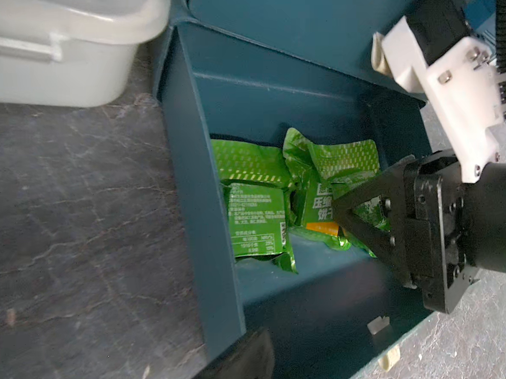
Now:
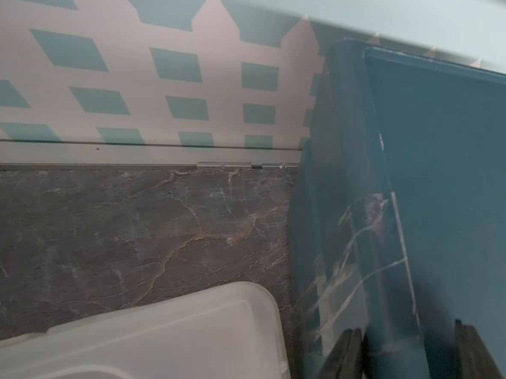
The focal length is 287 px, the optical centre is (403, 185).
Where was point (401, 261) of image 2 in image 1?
moved
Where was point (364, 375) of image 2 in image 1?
moved
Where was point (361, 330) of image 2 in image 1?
moved
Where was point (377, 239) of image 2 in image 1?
moved
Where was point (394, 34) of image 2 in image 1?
out of view
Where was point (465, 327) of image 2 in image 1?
moved
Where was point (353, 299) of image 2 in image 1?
moved
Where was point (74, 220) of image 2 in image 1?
out of view
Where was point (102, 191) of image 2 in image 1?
out of view
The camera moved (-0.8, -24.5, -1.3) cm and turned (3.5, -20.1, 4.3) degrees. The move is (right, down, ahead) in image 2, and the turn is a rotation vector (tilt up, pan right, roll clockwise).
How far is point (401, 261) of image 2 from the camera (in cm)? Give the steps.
Match in image 1: it moved, so can't triangulate
Estimated depth ~ 9.6 cm
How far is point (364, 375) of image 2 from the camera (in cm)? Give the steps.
Match in image 1: it moved, so can't triangulate
Estimated depth ~ 9.0 cm
